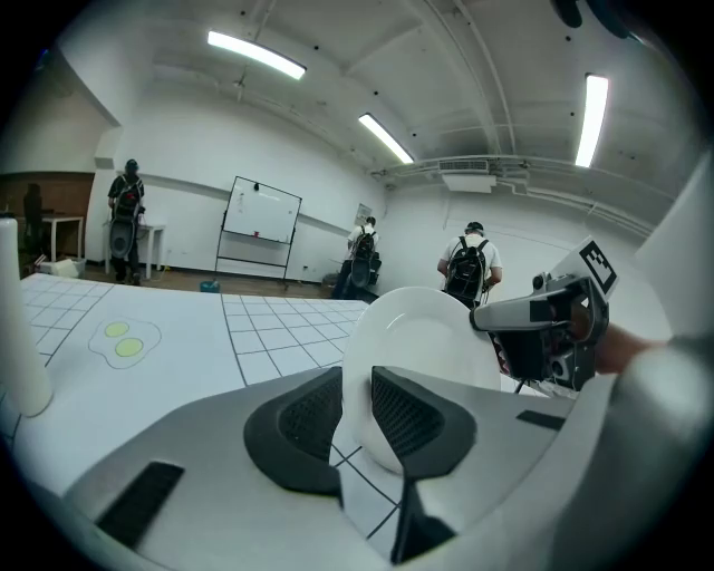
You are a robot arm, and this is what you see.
Could you work out the distance between the point at column 447, row 214 and the point at column 339, row 185? In meters, please. Round it. Format: JSON -> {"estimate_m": 2.4}
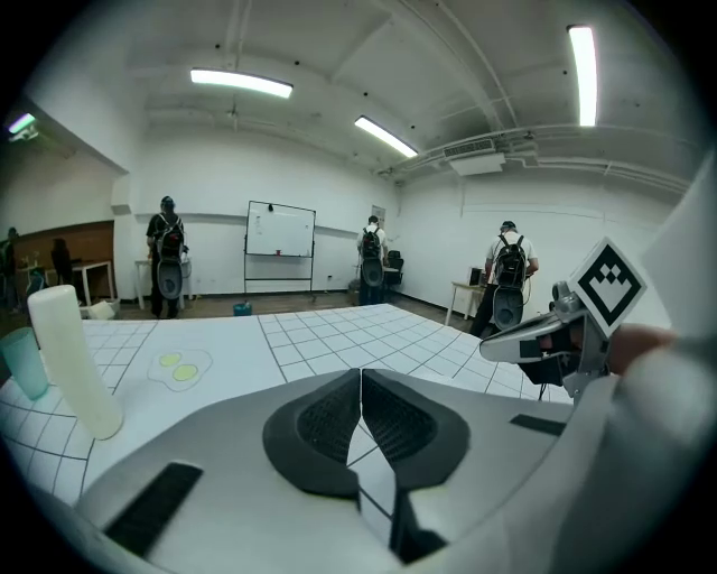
Could you work out the distance between the point at column 340, row 141 and the point at column 512, row 338? In meters, please. Round it. Format: JSON -> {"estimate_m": 3.9}
